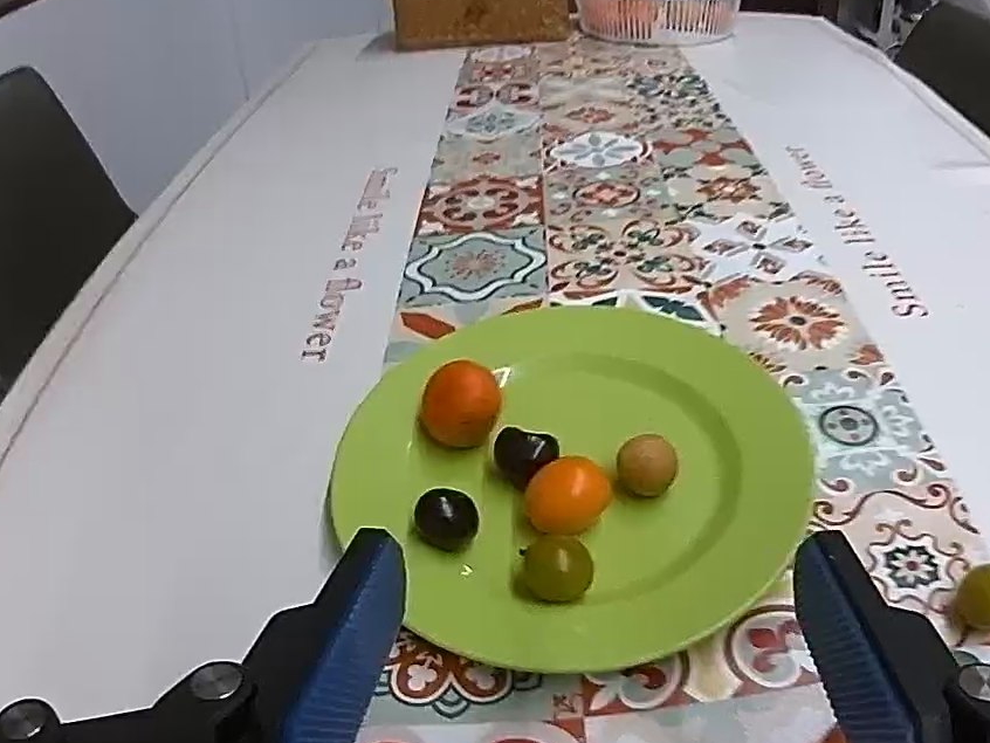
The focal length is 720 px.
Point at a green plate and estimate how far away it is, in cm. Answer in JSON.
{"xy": [681, 562], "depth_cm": 28.8}
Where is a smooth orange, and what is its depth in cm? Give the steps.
Position in the image: (564, 493)
Edges: (535, 527), (597, 465)
Size in the image = sqrt((597 - 535)**2 + (527 - 465)**2) = 88 px
Physical size ~ 3.7 cm
Depth = focal length * physical size / size in the image = 720 * 3.7 / 88 = 30.3 cm
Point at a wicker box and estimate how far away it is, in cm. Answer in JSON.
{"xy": [474, 7], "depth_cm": 92.1}
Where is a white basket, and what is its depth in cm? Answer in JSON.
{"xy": [681, 7], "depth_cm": 88.3}
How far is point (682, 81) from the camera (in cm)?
79.4
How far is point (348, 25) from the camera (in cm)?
177.4
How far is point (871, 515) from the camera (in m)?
0.312
